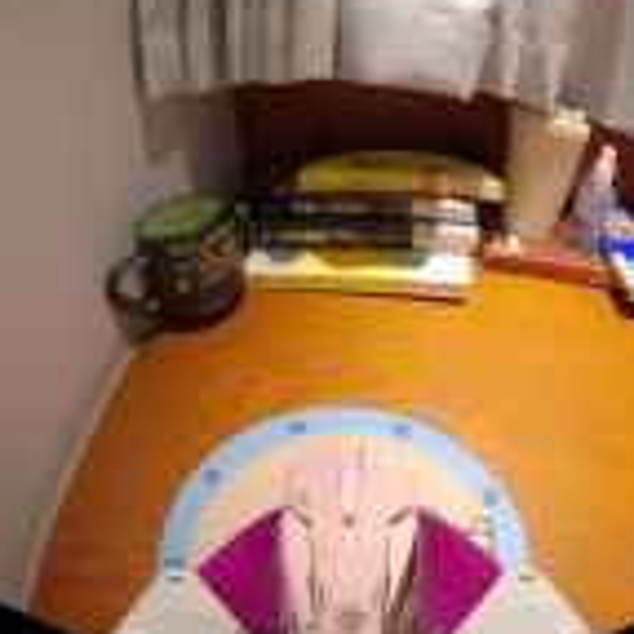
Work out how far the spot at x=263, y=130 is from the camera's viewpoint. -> 48.2 centimeters or so.
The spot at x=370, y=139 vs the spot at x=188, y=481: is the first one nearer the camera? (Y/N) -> N
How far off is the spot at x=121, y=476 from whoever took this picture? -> Looks like 23.3 centimeters.
